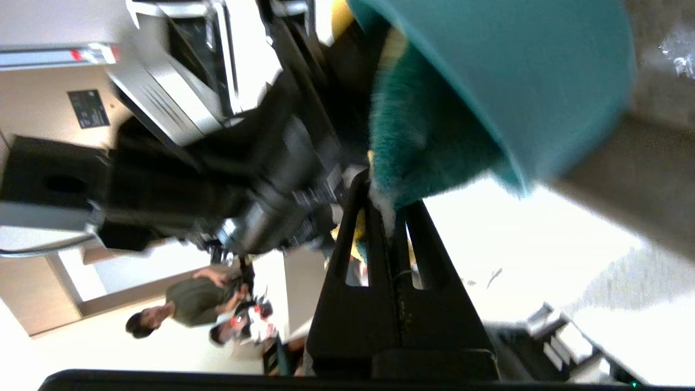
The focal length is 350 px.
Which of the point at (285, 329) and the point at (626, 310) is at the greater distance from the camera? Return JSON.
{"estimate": "point at (285, 329)"}
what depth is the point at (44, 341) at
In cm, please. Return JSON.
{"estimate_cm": 305}
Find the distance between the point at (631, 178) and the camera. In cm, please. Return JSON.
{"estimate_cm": 30}
